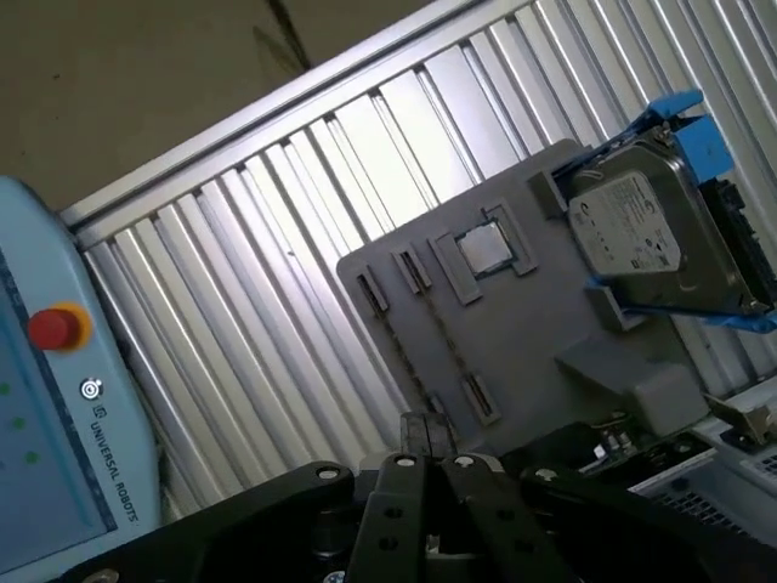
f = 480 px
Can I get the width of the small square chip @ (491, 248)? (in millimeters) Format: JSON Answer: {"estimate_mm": 32}
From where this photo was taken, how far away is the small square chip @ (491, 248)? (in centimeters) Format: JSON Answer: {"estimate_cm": 35.5}
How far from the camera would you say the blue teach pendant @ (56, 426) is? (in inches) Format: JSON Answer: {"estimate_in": 14.0}
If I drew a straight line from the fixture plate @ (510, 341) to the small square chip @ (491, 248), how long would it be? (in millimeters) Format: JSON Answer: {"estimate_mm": 73}
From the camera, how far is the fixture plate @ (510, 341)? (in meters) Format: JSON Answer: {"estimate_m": 0.367}
